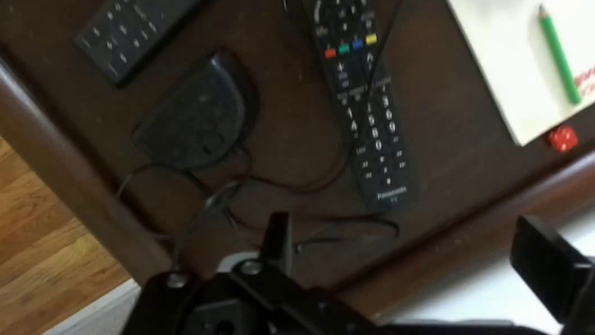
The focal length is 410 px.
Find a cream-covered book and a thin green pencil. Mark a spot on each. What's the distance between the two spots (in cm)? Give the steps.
Cream-covered book: pixel (500, 44), depth ≈ 33.6 cm
Thin green pencil: pixel (561, 60), depth ≈ 33.9 cm
Gap in the image plane ≈ 5.3 cm
Depth gap = 33.9 - 33.6 = 0.3 cm
Straight-line distance = √(gap in the image plane² + depth gap²) = √(5.3² + 0.3²) = 5.3 cm
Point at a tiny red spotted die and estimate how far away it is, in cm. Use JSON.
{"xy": [563, 138], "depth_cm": 35.8}
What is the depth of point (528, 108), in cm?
35.5
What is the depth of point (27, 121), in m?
0.330
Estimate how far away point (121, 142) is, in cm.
35.7
